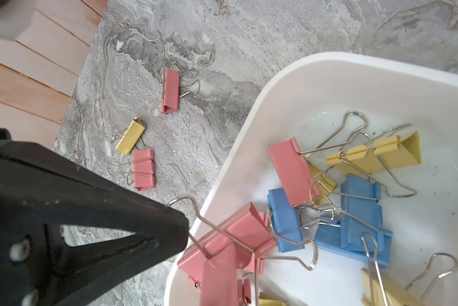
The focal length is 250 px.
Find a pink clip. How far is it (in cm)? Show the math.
Pixel: (290, 165)
Edges: (280, 143), (306, 201)
Apparent size = √((306 - 280)² + (201 - 143)²) = 64 px
Actual size ≈ 5.0 cm
Distance from the camera = focal length · actual size / apparent size = 250 · 5.0 / 64 = 19.5 cm
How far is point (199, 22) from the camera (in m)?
0.334
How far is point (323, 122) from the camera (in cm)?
22.4
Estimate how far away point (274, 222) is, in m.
0.212
